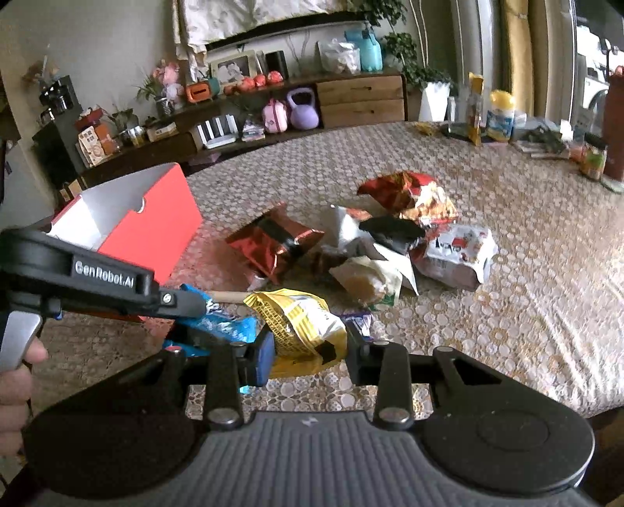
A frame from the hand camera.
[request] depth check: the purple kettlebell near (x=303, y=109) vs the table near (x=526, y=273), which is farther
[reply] The purple kettlebell
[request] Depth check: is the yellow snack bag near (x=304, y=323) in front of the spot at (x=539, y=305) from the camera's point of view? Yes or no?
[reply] Yes
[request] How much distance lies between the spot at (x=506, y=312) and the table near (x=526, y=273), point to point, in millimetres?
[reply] 67 mm
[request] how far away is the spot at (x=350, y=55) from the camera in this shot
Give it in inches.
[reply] 52.2 in
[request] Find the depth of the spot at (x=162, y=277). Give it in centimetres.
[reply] 34.2 cm
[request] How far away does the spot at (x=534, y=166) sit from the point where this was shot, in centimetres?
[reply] 41.0 cm
